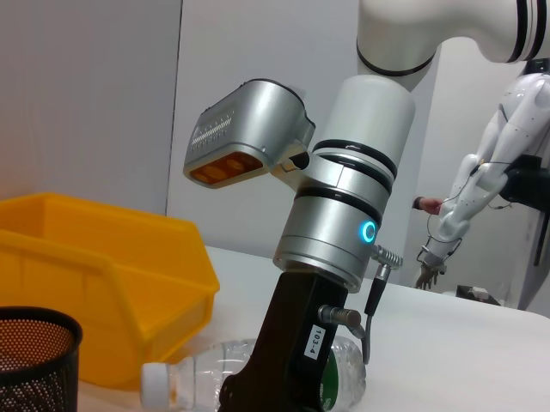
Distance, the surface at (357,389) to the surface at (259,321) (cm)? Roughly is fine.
19 centimetres
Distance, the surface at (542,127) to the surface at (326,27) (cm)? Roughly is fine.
131 centimetres
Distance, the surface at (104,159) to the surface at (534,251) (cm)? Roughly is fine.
182 centimetres
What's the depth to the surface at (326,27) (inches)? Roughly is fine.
31 inches
